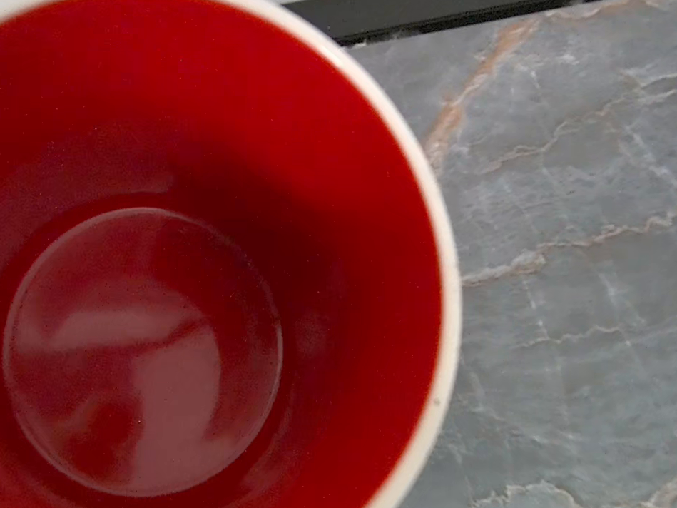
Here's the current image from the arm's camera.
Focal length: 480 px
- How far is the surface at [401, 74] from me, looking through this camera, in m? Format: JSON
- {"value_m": 0.178}
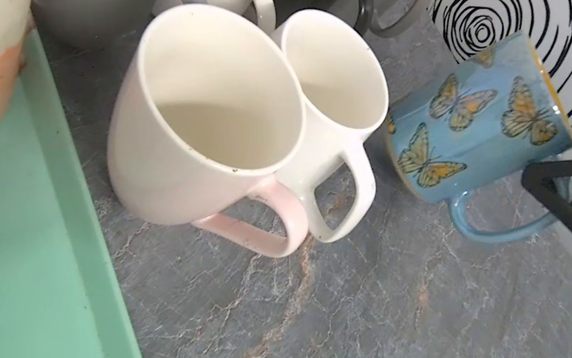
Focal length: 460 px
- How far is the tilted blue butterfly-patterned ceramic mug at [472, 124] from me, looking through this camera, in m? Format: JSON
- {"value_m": 0.307}
